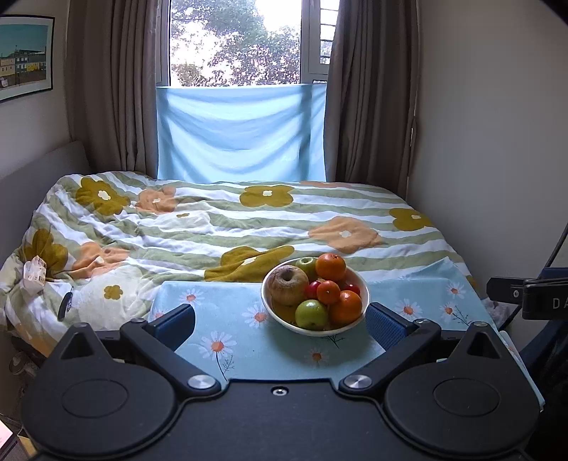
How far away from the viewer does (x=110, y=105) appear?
3.973 ft

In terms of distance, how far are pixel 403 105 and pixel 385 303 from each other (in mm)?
1378

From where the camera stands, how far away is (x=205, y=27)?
1.200 meters

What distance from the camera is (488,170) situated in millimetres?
832

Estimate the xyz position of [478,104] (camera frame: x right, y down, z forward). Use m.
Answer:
(0.883, -0.632, 0.796)

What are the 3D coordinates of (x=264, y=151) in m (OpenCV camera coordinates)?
(-0.100, -0.622, 1.660)

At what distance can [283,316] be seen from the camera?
453 mm

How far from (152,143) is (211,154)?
41.4 cm

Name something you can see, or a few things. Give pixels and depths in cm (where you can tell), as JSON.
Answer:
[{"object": "curtained window", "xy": [234, 43]}, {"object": "flower-patterned duvet", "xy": [227, 220], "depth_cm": 112.6}]

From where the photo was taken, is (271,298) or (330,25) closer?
(271,298)

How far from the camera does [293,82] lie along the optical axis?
1.470 meters

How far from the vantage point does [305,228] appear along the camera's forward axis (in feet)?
3.561

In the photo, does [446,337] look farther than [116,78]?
No

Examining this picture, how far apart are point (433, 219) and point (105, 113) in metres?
2.054

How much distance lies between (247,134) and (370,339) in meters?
1.519

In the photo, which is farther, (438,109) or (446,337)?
(438,109)

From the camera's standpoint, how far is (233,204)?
1239 mm

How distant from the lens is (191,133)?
5.129 ft
